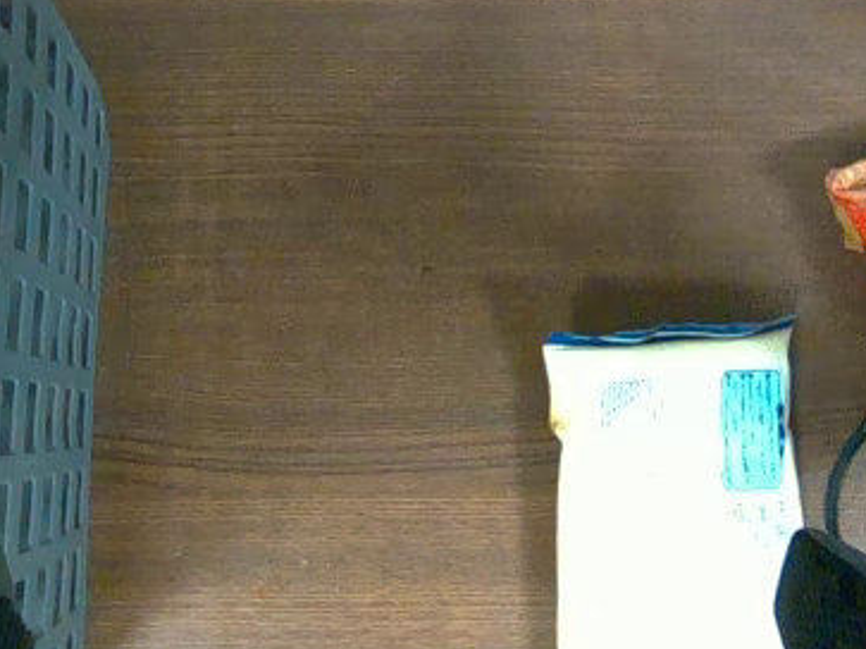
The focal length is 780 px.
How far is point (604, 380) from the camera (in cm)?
38.3
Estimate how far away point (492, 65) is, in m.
0.449
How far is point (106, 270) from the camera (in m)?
0.430
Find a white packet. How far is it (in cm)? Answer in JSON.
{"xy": [671, 394], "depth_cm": 38.2}
